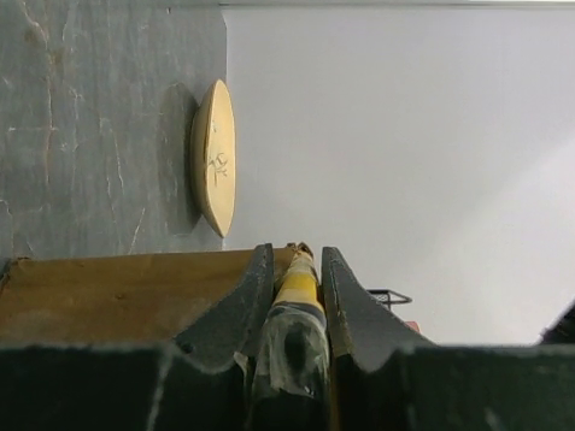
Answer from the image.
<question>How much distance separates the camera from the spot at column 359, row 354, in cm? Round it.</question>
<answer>About 7 centimeters.</answer>
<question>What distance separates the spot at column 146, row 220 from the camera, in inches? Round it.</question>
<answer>That's 16 inches.</answer>
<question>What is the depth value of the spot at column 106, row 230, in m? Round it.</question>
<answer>I'd estimate 0.32 meters.</answer>
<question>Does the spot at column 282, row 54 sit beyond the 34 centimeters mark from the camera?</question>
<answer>yes</answer>
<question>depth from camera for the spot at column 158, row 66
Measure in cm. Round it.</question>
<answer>I'd say 43 centimeters.</answer>
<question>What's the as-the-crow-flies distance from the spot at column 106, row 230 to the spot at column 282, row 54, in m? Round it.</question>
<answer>Roughly 0.58 meters in a straight line.</answer>
